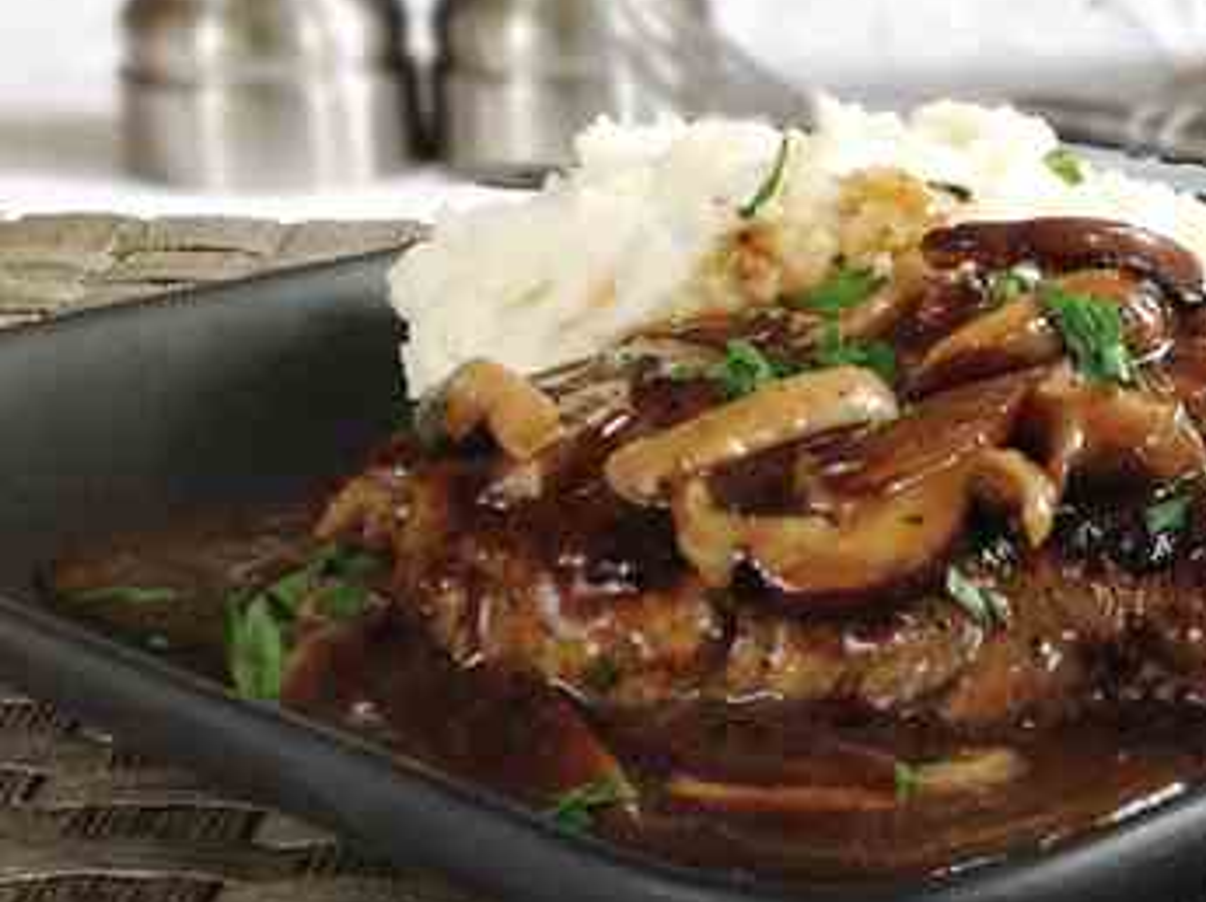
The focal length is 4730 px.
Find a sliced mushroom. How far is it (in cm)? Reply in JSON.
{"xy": [861, 533], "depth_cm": 49.3}
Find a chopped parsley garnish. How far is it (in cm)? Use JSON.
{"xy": [288, 606], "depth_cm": 52.6}
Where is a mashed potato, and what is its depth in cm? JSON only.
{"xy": [784, 235], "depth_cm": 57.7}
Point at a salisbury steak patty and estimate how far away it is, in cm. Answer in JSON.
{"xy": [900, 498], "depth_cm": 49.7}
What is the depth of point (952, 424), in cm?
50.5
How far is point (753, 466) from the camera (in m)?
0.500
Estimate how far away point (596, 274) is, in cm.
58.6
